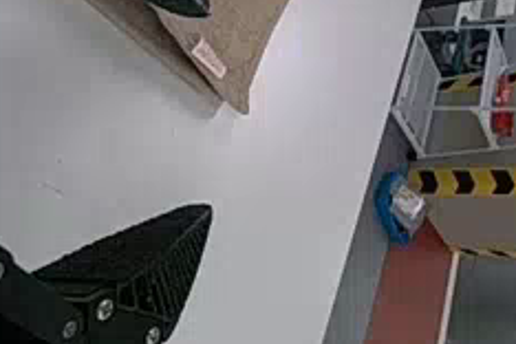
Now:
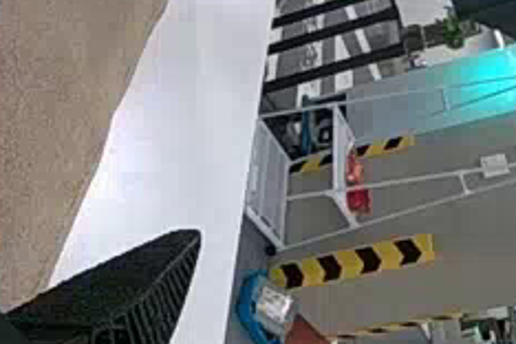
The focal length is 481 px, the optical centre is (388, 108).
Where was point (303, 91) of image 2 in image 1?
[463, 11]
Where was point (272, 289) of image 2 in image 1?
[408, 189]
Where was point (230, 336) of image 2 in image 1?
[367, 218]
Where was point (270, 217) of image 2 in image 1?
[415, 124]
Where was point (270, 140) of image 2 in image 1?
[425, 53]
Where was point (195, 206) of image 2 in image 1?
[366, 41]
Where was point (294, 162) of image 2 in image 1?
[444, 79]
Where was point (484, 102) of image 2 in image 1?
out of view
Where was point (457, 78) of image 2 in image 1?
out of view
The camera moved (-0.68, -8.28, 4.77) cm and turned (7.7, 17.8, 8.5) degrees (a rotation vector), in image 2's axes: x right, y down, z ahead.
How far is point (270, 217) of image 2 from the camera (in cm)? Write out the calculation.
Same point in image 1: (415, 124)
Lens distortion: small
With the camera's turn undone = (415, 124) rotated by (-7.7, -17.8, -8.5) degrees = (270, 198)
Disparity in y = 198 - 217 = -19 px
Pixels from centre = 198 - 108 = 90 px
Depth = (focal length · move down - pixels from centre · move ahead) / disparity = (481 · (-8.28) - 90 · 4.77) / (-19) = (-3982.68 - 429.3) / (-19) = -4411.98 / (-19) = 232.2 cm
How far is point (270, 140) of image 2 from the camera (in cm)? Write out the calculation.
Same point in image 1: (425, 53)
Lens distortion: small
With the camera's turn undone = (425, 53) rotated by (-7.7, -17.8, -8.5) degrees = (270, 124)
Disparity in y = 124 - 140 = -16 px
Pixels from centre = 124 - 108 = 16 px
Depth = (focal length · move down - pixels from centre · move ahead) / disparity = (481 · (-8.28) - 16 · 4.77) / (-16) = (-3982.68 - 76.32) / (-16) = -4059 / (-16) = 253.7 cm
